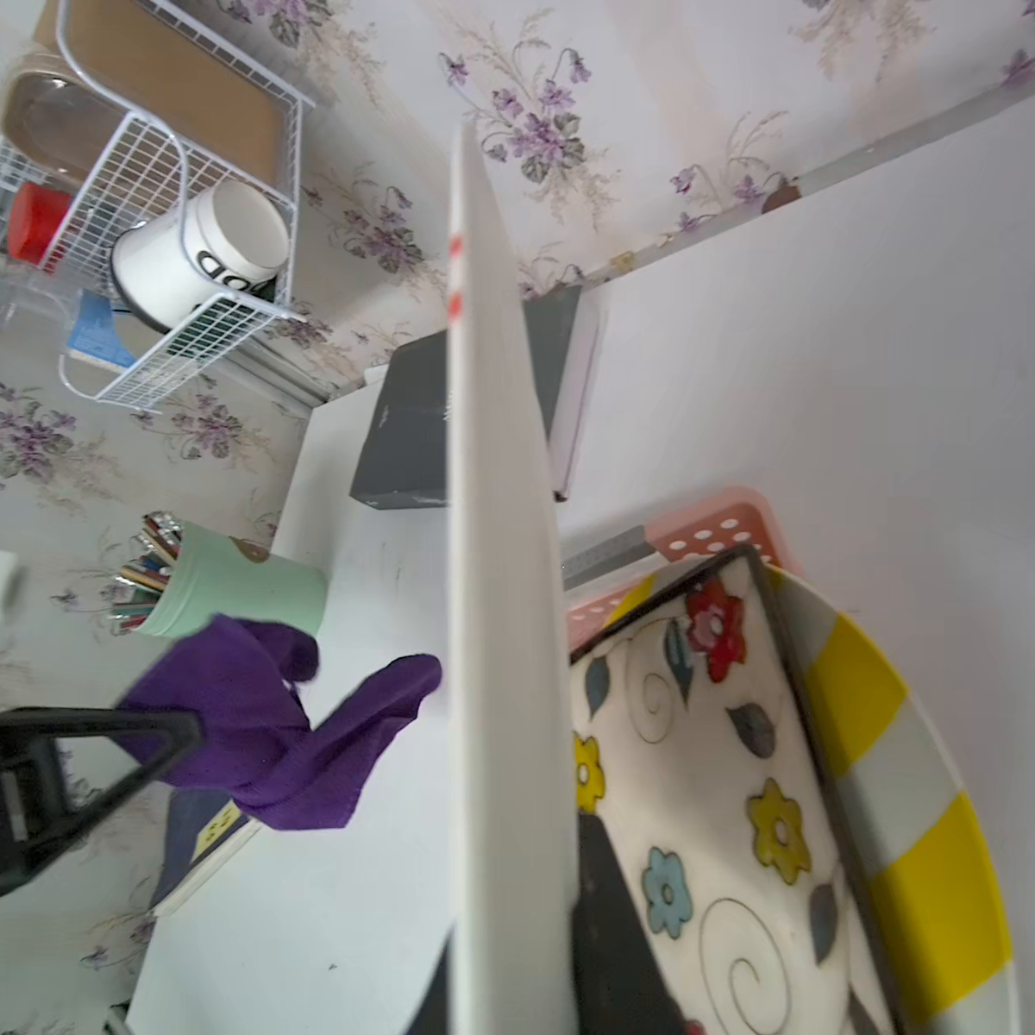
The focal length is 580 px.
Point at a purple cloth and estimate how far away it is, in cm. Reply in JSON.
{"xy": [291, 770], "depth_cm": 29.2}
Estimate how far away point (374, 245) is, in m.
0.62
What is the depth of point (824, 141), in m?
0.44
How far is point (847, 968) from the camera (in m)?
0.20
